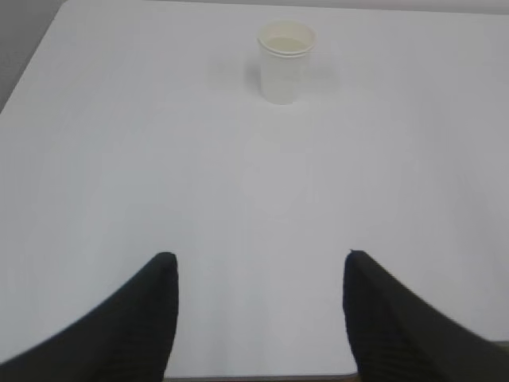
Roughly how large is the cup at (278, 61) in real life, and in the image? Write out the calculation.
True span ~ 10.4 cm
Endpoints: (267, 100), (291, 21)
Span in pixels = sqrt((291 - 267)**2 + (100 - 21)**2) = 83 px
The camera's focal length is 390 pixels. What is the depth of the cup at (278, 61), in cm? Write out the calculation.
Depth = focal length * true span / span in pixels = 390 * 10.4 / 83 = 48.9 cm
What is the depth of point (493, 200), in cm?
44.3
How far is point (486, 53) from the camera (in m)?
0.626
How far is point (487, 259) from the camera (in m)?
0.393
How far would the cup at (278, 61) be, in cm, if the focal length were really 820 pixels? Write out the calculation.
Depth = focal length * true span / span in pixels = 820 * 10.4 / 83 = 102.7 cm
